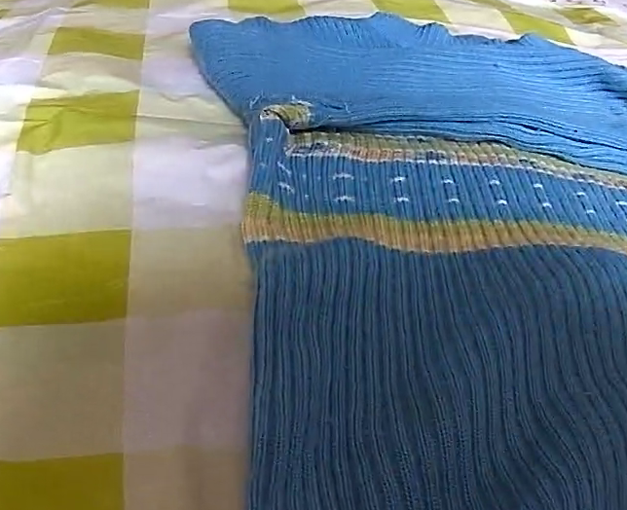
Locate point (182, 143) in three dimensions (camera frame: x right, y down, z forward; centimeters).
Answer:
(-5.7, -5.1, 31.9)

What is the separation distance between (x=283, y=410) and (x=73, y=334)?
7.4 cm

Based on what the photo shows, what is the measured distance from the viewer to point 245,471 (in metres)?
0.183

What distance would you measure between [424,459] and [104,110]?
0.779 ft

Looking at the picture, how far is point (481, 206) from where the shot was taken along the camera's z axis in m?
0.295

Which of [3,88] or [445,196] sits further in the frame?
[3,88]

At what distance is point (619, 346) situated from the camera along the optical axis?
22.9 cm

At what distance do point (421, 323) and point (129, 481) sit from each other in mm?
102

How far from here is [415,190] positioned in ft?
0.982

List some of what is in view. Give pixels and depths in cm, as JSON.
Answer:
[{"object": "blue sweater", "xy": [582, 387], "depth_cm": 20.9}, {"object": "bed", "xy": [37, 309], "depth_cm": 23.0}]

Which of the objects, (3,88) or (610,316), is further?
(3,88)

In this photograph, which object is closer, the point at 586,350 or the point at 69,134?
the point at 586,350

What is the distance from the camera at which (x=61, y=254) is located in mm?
256

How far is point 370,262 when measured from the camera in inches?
9.91

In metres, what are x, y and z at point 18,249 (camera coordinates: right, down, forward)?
(-0.109, -0.006, 0.257)

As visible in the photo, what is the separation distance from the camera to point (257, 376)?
0.207 meters

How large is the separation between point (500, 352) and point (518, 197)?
0.349 feet

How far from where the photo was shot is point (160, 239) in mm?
267
